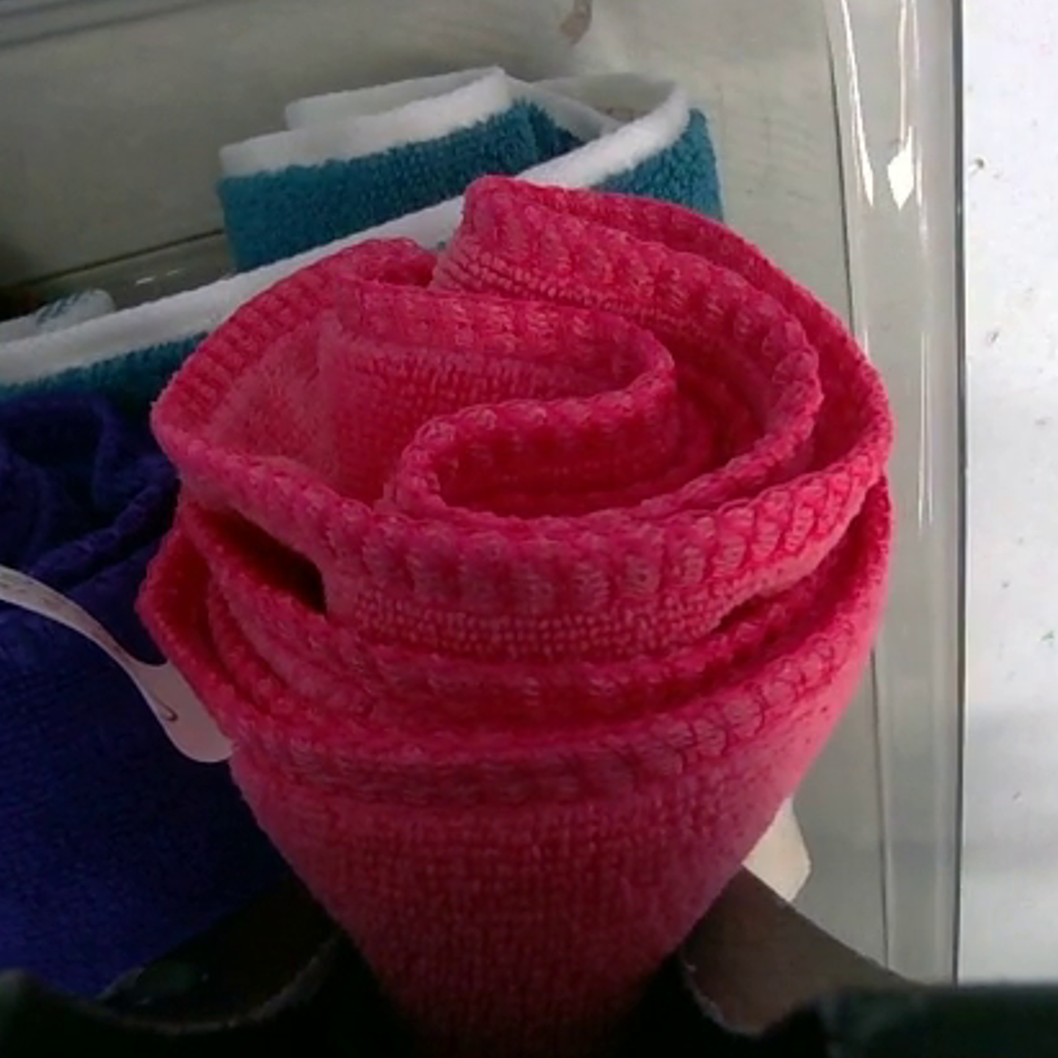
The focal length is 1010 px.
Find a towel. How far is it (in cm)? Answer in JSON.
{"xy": [513, 585], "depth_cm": 6.5}
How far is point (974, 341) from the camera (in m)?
0.264
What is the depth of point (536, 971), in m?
0.077
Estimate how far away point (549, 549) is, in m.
0.064
